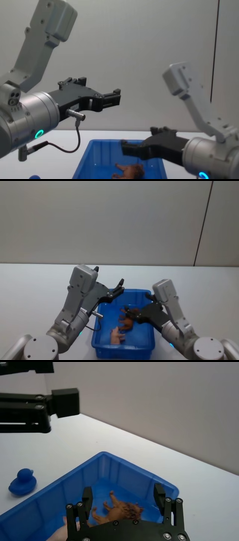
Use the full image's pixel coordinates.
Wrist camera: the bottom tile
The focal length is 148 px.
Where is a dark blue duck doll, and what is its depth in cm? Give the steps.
Location: (22, 482)
Endpoints: (16, 477), (33, 489)
Apparent size = √((33 − 16)² + (489 − 477)²) = 21 px
Actual size ≈ 4.1 cm
Distance from the camera = focal length × actual size / apparent size = 148 × 4.1 / 21 = 28.9 cm
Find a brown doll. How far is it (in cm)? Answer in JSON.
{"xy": [120, 510], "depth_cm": 25.7}
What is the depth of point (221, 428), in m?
0.402
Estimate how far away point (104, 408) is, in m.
0.602
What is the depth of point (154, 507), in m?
0.302
